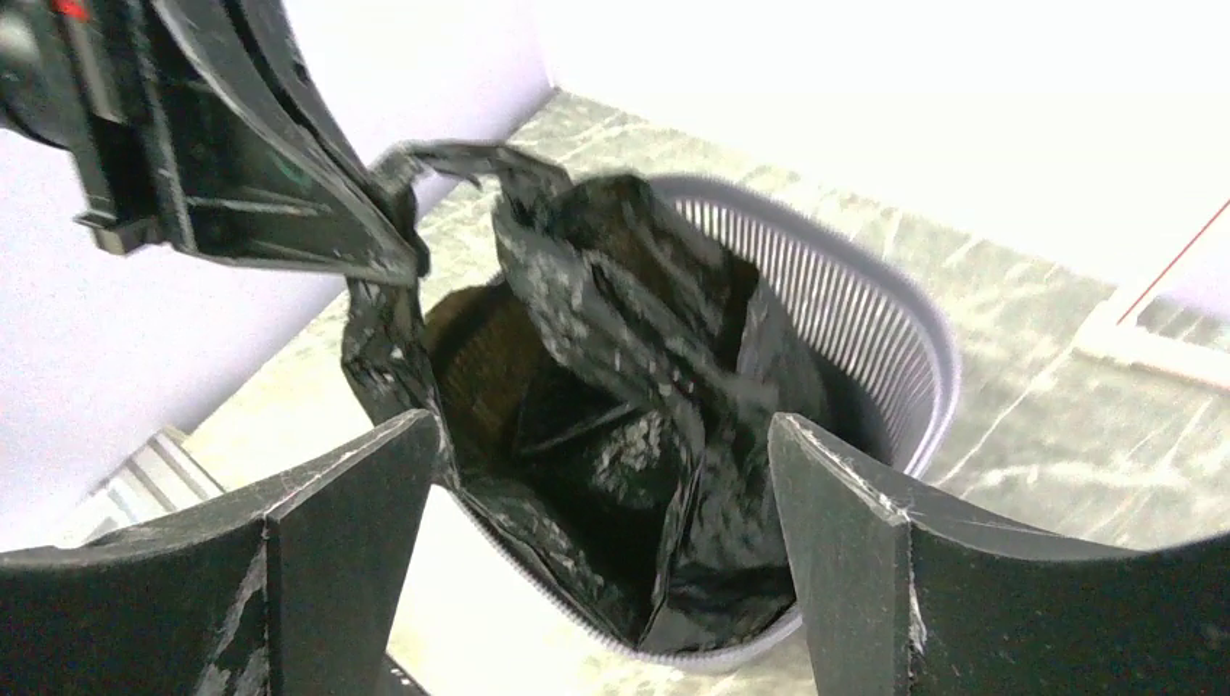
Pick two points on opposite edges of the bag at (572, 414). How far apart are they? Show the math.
True span ≈ 15.7 cm
Opposite edges: (481, 522), (719, 243)
Span in the image = √((719 - 481)² + (522 - 243)²) = 367 px
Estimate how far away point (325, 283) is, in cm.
79.8
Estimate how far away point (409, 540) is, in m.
0.132
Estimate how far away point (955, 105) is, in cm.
62.9
